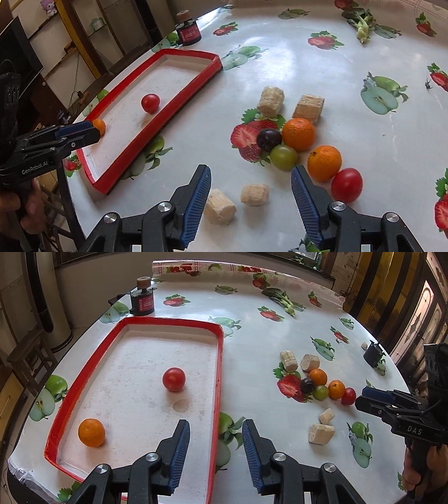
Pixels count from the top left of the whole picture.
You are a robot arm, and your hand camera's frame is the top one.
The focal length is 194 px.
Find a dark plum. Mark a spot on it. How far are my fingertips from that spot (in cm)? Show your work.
Where the fingertips would meet: pixel (251, 172), depth: about 12.9 cm
Dark plum: pixel (269, 139), depth: about 20.5 cm
Ahead = object depth - fingertip depth = 20.5 - 12.9 = 7.6 cm
Right of the fingertips: about 2.0 cm
Down from the fingertips: about -1.5 cm
Straight-line distance = sqrt(ahead^2 + right^2 + down^2) = sqrt(7.6^2 + 2.0^2 + (-1.5)^2) = 8.0 cm
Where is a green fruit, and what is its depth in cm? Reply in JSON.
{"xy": [283, 156], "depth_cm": 18.8}
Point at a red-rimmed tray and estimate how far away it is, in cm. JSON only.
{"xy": [191, 54], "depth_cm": 37.6}
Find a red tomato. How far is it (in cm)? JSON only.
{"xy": [150, 102], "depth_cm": 29.3}
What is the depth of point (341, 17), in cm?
43.7
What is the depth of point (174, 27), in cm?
187.6
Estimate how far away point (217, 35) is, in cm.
48.0
